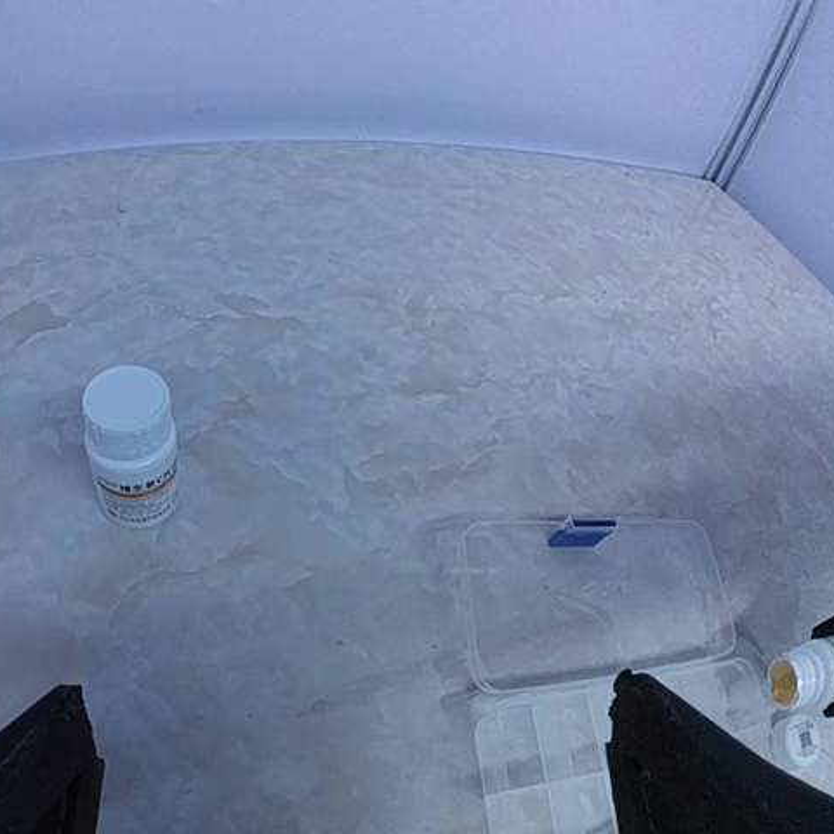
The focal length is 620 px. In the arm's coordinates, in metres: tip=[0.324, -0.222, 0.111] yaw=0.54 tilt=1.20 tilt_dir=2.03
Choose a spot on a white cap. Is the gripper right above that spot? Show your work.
White cap: pixel (127, 416)
Spot straight below the gripper: (287, 795)
Gap right in the picture ≈ -0.061 m
Gap up in the picture ≈ 0.102 m
Picture right, in the arm's axes = (cos(yaw), sin(yaw)) = (cos(0.54), sin(0.54)) = (0.858, 0.514)
Picture up, in the arm's axes = (-sin(yaw), cos(yaw)) = (-0.514, 0.858)
Move = gap right × picture right + gap up × picture up = -0.061 × (0.858, 0.514) + 0.102 × (-0.514, 0.858) = (-0.105, 0.056) m
Target = tip + move = (0.324, -0.222) + (-0.105, 0.056) = (0.219, -0.166) m
Distance to move = √((-0.105)² + 0.056²) = 0.119 m
Lined up (within 0.02 m)? 0.119 ≥ 0.02, so no
